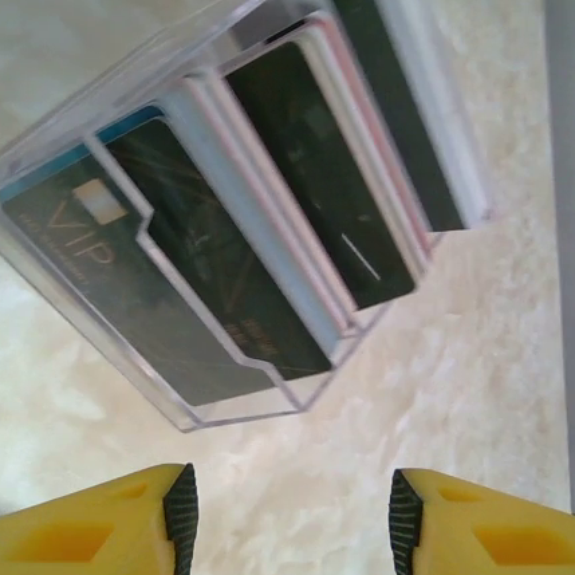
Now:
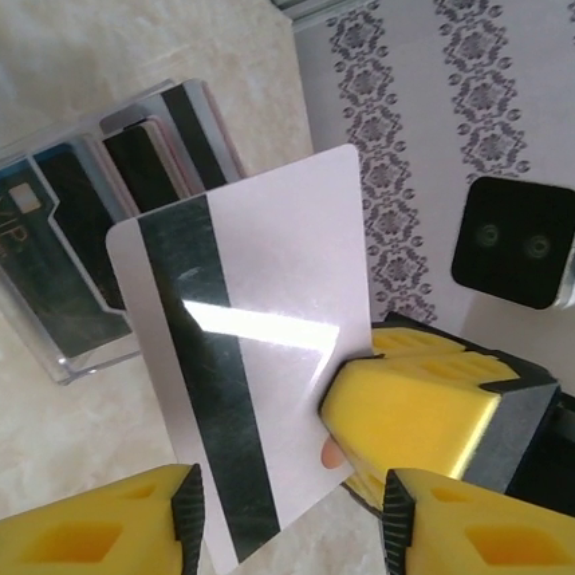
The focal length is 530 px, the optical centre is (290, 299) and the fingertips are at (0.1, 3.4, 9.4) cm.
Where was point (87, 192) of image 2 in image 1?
[197, 189]
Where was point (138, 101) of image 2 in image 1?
out of view
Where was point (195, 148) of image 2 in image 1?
[379, 78]
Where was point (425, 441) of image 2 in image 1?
out of view
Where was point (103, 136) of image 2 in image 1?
[230, 65]
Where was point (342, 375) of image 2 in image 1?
out of view
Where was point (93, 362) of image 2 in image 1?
[226, 414]
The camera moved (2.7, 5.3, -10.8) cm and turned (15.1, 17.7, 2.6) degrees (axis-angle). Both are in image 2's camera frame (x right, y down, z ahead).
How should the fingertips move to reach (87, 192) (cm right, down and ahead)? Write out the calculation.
Same point in image 1: (197, 189)
Lens distortion: small
Without the rotation = (197, 189) rotated by (-15.1, -17.7, -2.6) degrees = (13, 336)
Parallax in y = 336 - 192 = 144 px
Pixels from centre = 336 - 299 = 37 px
Depth = (focal length * move down - pixels from centre * move ahead) / parallax = (530 * 5.3 - 37 * (-10.8)) / 144 = (2809 - (-399.6)) / 144 = 3208.6 / 144 = 22.3 cm
Right of the camera = (x - centre x) * depth / focal length = (87 - 290) * 22.3 / 530 = -8.5 cm
Down from the camera = (y - centre y) * depth / focal length = (192 - 299) * 22.3 / 530 = -4.5 cm
Offset = (right, down, depth) - fingertips = (-8.5, -4.5, 22.3) - (0.1, 3.4, 9.4) = (-8.6, -7.9, 12.9) cm
Would the fingertips close on that exact spot? no
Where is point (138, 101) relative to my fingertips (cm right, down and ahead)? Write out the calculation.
Same point in image 1: out of view, so can't triangulate
Depth by eye ≈ 25.5 cm
Right of the camera = (x - centre x) * depth / focal length = (138 - 290) * 25.5 / 530 = -7.3 cm
Down from the camera = (y - centre y) * depth / focal length = (101 - 299) * 25.5 / 530 = -9.5 cm
Offset = (right, down, depth) - fingertips = (-7.3, -9.5, 25.5) - (0.1, 3.4, 9.4) = (-7.4, -12.9, 16.1) cm
Would the fingertips close on that exact spot? no
